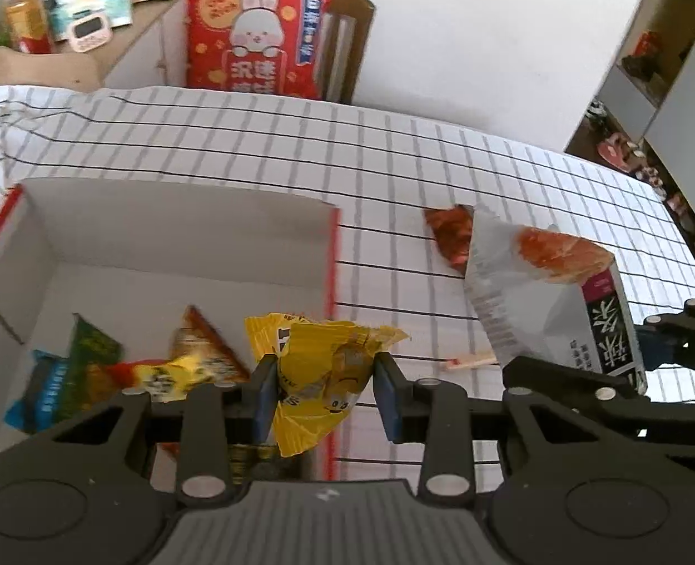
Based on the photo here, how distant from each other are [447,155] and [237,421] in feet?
1.673

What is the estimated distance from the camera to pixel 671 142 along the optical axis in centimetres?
181.6

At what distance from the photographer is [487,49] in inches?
40.63

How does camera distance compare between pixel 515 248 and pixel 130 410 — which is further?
pixel 515 248

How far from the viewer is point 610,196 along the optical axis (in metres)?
0.564

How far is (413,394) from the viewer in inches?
4.12

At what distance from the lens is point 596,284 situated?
0.462 feet

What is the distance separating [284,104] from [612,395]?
1.770ft

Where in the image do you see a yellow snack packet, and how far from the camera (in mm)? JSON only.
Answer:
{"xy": [325, 361], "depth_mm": 135}

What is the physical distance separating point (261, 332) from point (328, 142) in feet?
1.350

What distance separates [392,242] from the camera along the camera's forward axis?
1.404ft

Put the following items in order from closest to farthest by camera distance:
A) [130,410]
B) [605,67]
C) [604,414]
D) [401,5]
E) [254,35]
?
[130,410] < [604,414] < [254,35] < [401,5] < [605,67]

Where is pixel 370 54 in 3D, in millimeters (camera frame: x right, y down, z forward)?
(72, -651, 1063)

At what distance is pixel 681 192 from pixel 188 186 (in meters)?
2.623

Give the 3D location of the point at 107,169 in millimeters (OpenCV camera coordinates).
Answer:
(-284, -132, 421)

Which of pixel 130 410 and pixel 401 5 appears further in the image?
pixel 401 5

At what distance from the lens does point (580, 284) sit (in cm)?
14.2

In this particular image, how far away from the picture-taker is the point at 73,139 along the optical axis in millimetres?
440

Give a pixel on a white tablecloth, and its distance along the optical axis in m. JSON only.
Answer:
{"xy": [442, 160], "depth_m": 0.523}
